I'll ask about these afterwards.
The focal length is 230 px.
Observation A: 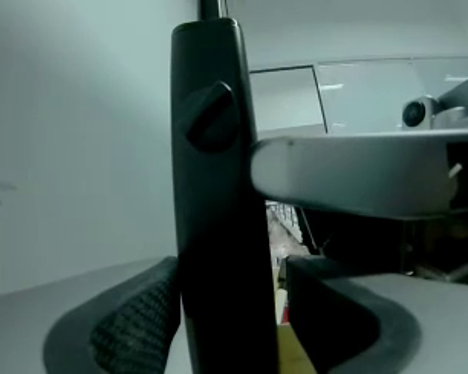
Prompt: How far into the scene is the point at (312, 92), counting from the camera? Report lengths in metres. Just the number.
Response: 2.42

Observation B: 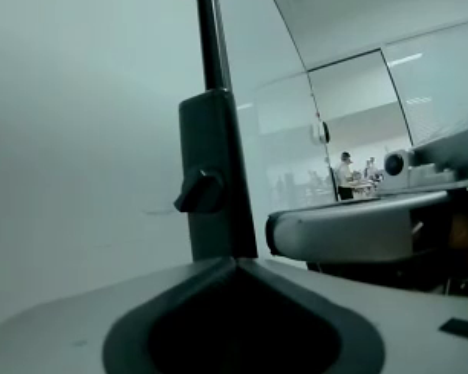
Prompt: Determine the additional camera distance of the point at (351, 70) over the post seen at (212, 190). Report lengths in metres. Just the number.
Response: 2.41

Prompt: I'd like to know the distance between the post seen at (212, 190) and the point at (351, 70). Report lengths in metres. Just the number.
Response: 3.21

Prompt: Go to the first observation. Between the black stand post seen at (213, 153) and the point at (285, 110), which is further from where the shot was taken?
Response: point at (285, 110)

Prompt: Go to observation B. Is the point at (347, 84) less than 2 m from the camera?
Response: no

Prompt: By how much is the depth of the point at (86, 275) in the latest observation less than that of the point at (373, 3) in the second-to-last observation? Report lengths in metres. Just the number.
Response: 1.67

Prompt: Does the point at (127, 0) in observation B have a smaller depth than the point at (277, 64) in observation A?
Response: yes

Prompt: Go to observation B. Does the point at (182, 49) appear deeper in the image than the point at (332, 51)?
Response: no

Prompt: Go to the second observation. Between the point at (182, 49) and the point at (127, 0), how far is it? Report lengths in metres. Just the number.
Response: 0.28

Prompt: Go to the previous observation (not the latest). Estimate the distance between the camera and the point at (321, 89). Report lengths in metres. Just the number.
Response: 2.37

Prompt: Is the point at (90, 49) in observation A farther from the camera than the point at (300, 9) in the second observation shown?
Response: no

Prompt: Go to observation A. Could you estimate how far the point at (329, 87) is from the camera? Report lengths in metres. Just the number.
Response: 2.37

